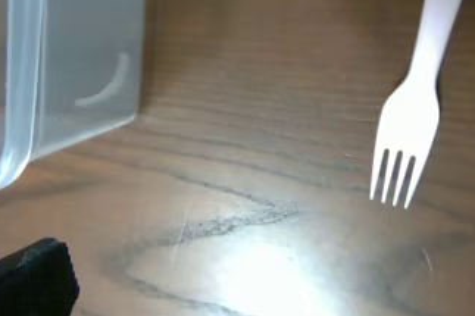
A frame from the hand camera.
From the end effector fingertips to the white fork at pixel 408,125 it is 13.7 centimeters.
